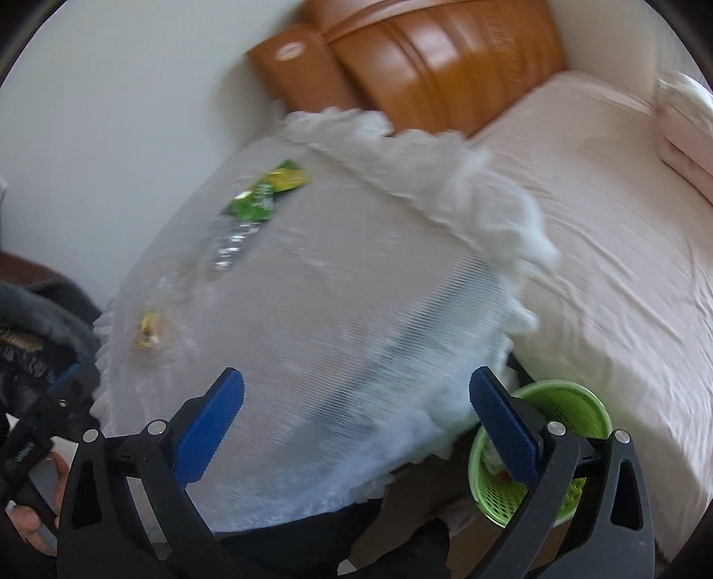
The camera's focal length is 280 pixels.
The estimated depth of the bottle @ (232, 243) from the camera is 302 millimeters.
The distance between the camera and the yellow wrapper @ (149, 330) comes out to 294 millimeters.
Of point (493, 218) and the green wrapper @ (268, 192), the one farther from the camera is the green wrapper @ (268, 192).
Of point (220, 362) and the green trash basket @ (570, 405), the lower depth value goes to point (220, 362).
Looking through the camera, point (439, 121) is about 593 millimeters away.
